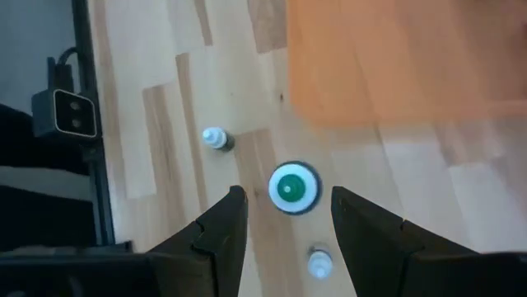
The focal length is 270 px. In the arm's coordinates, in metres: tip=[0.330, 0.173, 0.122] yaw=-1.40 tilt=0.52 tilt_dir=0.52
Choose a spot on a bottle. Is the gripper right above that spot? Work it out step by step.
Bottle: pixel (218, 139)
Going straight down, the gripper lands at: (297, 192)
Gap right in the picture ~ -0.069 m
Gap up in the picture ~ 0.041 m
Picture right, in the arm's axes = (cos(yaw), sin(yaw)) = (cos(-1.40), sin(-1.40)) = (0.170, -0.985)
Picture up, in the arm's axes = (-sin(yaw), cos(yaw)) = (0.985, 0.170)
Move = gap right * picture right + gap up * picture up = -0.069 * (0.170, -0.985) + 0.041 * (0.985, 0.170) = (0.029, 0.075) m
Target = tip + move = (0.330, 0.173) + (0.029, 0.075) = (0.359, 0.248) m
Length of the move = sqrt(0.029**2 + 0.075**2) = 0.080 m
Lined up (within 0.02 m)? 0.080 >= 0.02, so no
